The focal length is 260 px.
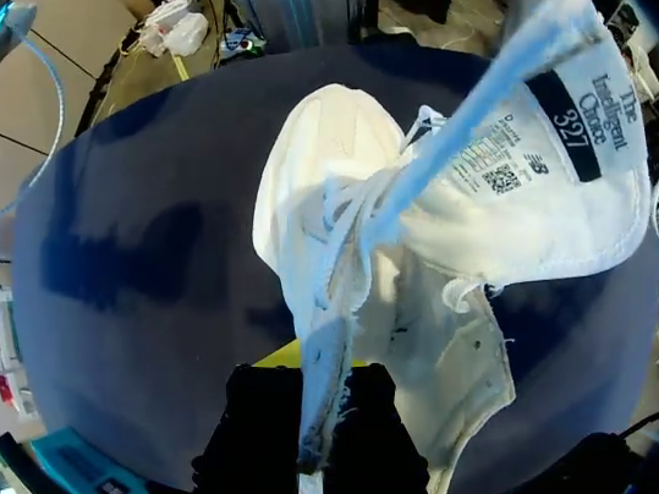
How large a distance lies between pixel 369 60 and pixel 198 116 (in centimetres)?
22.0

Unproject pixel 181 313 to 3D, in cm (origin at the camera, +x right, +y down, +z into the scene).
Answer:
(-15.7, 7.3, 23.7)

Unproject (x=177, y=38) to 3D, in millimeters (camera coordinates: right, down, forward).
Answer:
(-984, -1397, 1071)

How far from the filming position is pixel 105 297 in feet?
0.814

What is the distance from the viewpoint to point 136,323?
0.790ft

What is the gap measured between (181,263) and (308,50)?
29.8cm

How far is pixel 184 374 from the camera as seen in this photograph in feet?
0.757

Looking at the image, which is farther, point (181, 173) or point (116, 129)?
point (116, 129)

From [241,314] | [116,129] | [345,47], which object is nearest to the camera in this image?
[241,314]

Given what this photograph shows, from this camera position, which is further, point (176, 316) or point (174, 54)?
point (174, 54)

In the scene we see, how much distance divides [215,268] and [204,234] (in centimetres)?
3.8

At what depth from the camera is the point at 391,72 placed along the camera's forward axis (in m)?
0.245

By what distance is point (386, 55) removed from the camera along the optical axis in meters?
0.248

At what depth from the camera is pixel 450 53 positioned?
243 mm

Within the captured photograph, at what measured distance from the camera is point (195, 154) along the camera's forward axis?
25.3 centimetres

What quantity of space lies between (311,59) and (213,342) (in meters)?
0.343

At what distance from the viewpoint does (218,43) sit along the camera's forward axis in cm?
74.0
